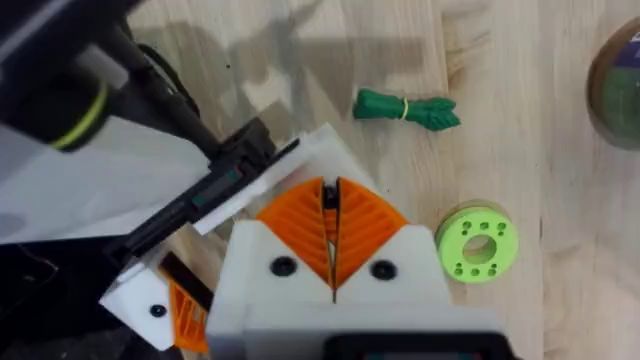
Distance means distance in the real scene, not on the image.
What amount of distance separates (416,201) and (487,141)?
0.318 ft

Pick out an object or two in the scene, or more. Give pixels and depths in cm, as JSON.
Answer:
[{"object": "white empty holder", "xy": [299, 159], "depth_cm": 18.4}, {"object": "bucket", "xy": [619, 90], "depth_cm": 32.6}, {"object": "vegetable", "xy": [407, 108], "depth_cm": 34.4}]

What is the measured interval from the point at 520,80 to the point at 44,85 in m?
0.40

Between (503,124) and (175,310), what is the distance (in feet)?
1.14

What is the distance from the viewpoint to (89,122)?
0.274 ft

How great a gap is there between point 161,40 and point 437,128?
10.84 inches

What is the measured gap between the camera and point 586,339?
0.47m

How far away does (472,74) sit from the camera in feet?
1.19

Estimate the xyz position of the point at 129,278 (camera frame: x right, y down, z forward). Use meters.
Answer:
(-0.115, 0.061, 0.214)

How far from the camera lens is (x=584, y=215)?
0.42 meters

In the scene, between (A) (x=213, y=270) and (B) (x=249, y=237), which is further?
(A) (x=213, y=270)

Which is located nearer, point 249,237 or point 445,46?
point 249,237

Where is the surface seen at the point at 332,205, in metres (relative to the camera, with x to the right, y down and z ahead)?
(0.004, 0.015, 0.182)

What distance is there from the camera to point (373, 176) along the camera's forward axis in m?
0.39

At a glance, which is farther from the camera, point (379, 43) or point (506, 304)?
point (506, 304)

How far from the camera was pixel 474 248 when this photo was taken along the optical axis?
0.42 m

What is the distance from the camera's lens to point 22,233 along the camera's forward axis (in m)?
0.13

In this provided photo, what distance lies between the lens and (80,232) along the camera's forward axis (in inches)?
6.03
